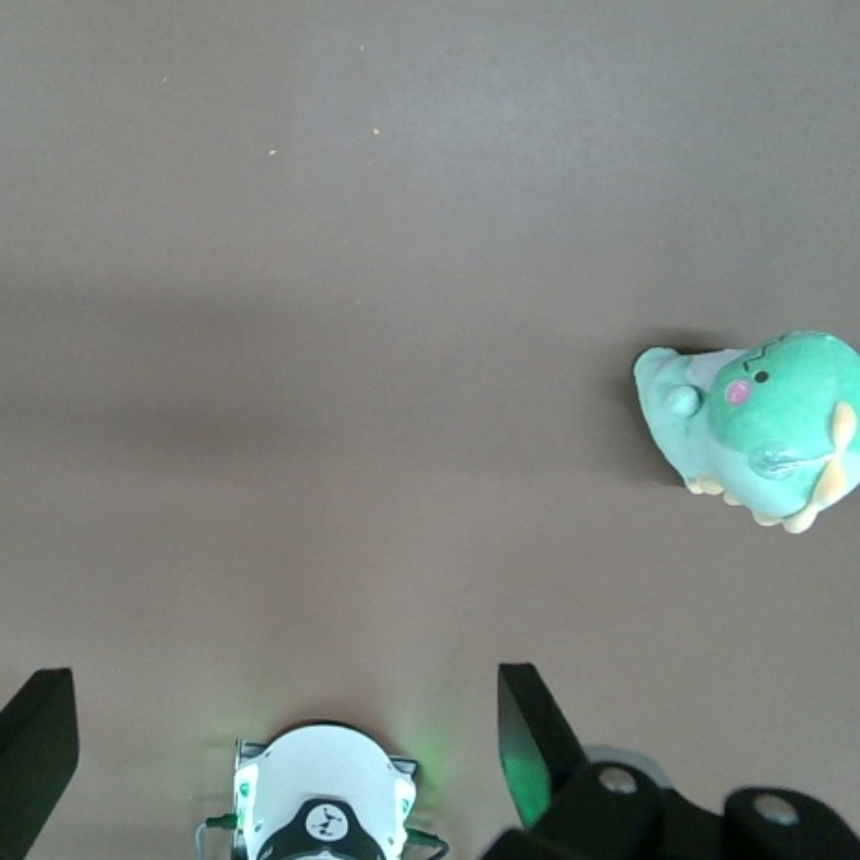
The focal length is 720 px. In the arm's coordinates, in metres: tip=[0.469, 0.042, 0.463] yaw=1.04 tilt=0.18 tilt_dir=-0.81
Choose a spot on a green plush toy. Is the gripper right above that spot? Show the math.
Green plush toy: at (773, 428)
Spot straight below the gripper: (343, 331)
Error right in the image ≈ 0.279 m
Error up in the image ≈ -0.035 m
Image right, in the arm's axes = (cos(yaw), sin(yaw)) = (cos(1.04), sin(1.04)) = (0.506, 0.862)
Image up, in the arm's axes = (-sin(yaw), cos(yaw)) = (-0.862, 0.506)
Move = error right × image right + error up × image up = 0.279 × (0.506, 0.862) + (-0.035) × (-0.862, 0.506) = (0.171, 0.223) m
New position = tip + move = (0.469, 0.042) + (0.171, 0.223) = (0.640, 0.265) m
Distance to move = √(0.171² + 0.223²) = 0.281 m
Lined up (within 0.02 m)? 0.281 ≥ 0.02, so no
